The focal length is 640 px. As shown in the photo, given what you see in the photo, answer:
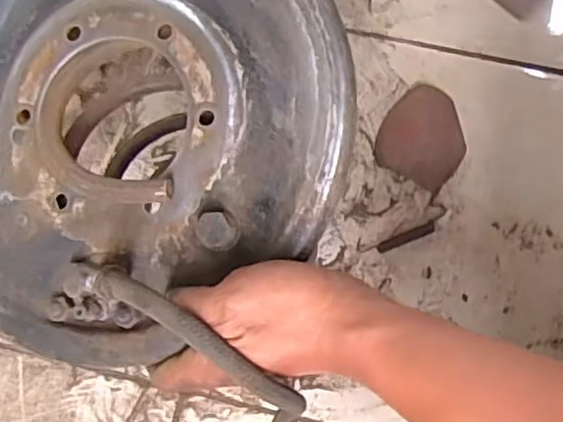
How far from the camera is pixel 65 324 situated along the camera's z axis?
14.31 inches

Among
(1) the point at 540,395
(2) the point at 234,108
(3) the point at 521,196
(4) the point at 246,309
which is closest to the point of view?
(1) the point at 540,395

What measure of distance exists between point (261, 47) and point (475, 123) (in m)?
0.35

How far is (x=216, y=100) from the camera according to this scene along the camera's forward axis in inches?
14.22

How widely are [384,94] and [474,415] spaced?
1.550 feet

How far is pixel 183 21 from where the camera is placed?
14.70 inches

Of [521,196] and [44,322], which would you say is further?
[521,196]

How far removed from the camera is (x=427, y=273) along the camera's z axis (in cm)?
62.1

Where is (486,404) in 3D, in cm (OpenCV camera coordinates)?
(8.1, 7.7, 24.5)

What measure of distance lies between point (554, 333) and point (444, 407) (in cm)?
38.5

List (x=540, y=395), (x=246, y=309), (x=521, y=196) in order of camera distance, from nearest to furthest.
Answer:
(x=540, y=395)
(x=246, y=309)
(x=521, y=196)

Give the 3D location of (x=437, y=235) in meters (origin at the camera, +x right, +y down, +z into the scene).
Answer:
(0.157, 0.024, 0.627)

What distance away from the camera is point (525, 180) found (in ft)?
2.08

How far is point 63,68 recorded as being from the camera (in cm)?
38.1

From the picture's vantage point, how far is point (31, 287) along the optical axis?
1.239 ft

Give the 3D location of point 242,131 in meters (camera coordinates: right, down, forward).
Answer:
(-0.020, -0.043, 0.358)

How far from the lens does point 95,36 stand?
38.4cm

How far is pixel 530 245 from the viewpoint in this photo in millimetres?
615

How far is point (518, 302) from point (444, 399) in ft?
1.24

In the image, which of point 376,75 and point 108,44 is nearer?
point 108,44

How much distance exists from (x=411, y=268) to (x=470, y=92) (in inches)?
7.64

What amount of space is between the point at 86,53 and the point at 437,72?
1.309 feet

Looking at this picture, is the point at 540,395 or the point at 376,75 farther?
the point at 376,75
